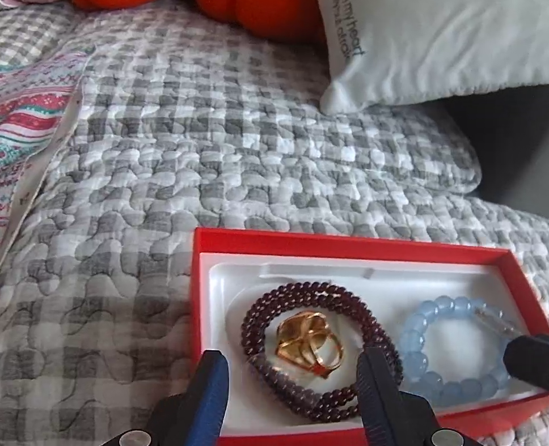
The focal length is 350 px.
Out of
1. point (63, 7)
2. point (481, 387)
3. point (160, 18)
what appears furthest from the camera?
point (63, 7)

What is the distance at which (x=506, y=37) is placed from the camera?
1.145 ft

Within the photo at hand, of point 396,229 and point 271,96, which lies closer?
point 396,229

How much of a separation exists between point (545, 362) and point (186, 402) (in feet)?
0.454

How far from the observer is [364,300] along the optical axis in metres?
0.200

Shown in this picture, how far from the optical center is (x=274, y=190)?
11.84 inches

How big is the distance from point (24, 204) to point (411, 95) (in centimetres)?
37.7

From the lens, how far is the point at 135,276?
0.224m

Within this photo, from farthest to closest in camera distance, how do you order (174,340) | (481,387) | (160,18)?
(160,18) > (174,340) > (481,387)

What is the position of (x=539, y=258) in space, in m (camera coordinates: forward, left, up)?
(0.322, -0.237, -0.029)

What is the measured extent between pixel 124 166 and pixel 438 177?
306 mm

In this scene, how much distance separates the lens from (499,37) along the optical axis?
13.81 inches

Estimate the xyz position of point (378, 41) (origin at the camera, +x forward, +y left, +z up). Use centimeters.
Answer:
(38.6, -10.2, 18.5)

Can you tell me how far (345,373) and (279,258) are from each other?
6.2cm

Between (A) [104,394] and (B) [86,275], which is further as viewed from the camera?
(B) [86,275]

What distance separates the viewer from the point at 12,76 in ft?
1.347

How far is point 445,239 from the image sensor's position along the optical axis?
309 mm

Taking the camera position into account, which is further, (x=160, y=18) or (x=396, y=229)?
(x=160, y=18)

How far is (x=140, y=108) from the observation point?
0.372 m

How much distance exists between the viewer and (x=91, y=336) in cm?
19.2

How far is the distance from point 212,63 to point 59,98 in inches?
7.50

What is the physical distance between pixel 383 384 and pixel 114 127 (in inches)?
13.10

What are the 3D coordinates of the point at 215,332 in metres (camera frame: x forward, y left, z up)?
(0.165, 0.024, -0.044)
